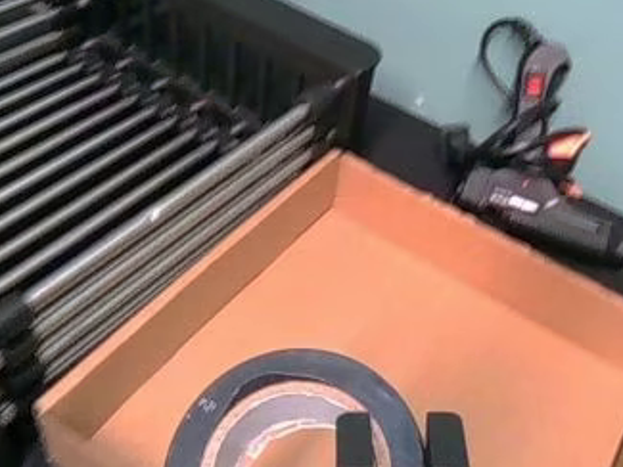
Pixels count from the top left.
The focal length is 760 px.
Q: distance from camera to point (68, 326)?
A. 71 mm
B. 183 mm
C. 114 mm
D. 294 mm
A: D. 294 mm
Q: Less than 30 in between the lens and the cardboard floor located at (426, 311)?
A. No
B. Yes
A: B. Yes
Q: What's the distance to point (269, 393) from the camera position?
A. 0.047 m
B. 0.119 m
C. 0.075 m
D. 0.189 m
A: D. 0.189 m
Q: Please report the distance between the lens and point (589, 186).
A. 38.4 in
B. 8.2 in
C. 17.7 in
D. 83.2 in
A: C. 17.7 in
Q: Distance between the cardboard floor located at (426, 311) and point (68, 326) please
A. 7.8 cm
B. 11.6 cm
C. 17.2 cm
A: C. 17.2 cm
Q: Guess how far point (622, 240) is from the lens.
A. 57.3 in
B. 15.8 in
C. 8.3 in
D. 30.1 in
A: B. 15.8 in
